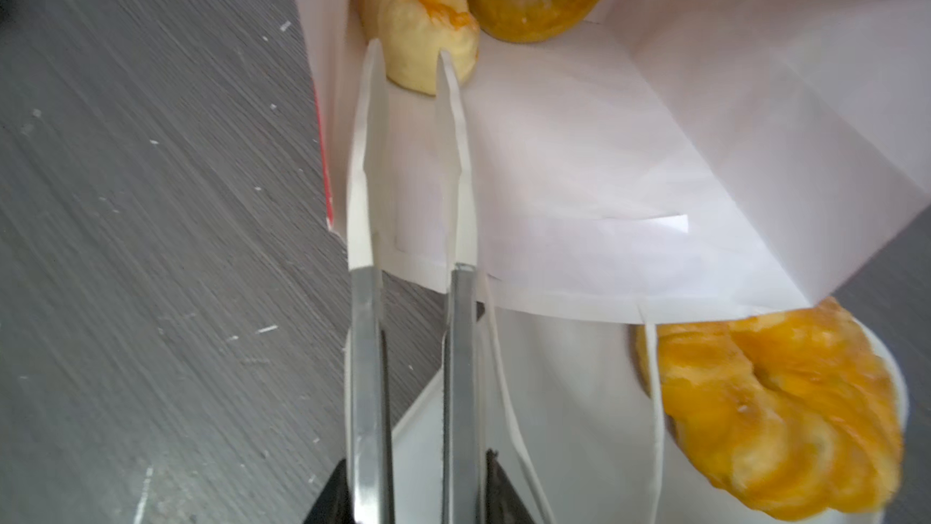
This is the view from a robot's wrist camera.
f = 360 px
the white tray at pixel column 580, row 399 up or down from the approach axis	down
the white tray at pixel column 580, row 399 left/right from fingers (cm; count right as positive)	9.3
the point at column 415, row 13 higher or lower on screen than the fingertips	higher
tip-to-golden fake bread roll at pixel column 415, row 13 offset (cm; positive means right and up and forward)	[0.1, 11.2, 14.1]
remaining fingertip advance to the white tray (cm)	8.8
